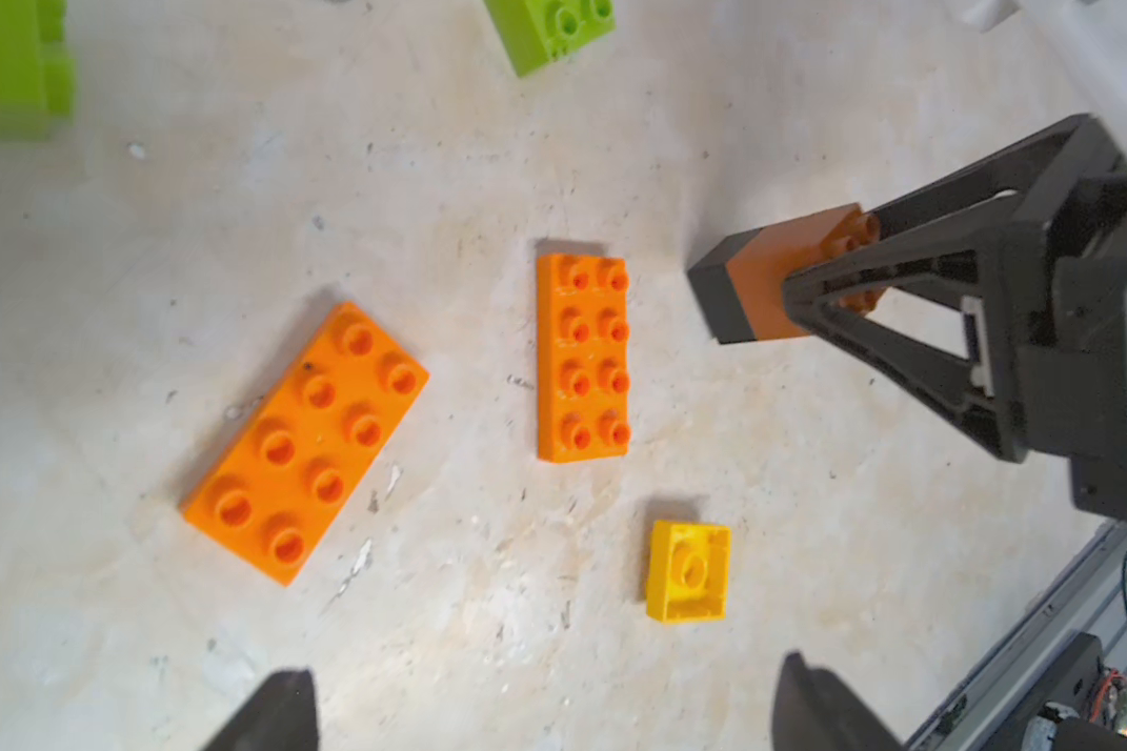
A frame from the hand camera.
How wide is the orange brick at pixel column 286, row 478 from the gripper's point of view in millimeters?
32

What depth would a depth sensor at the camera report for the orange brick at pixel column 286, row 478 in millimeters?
178

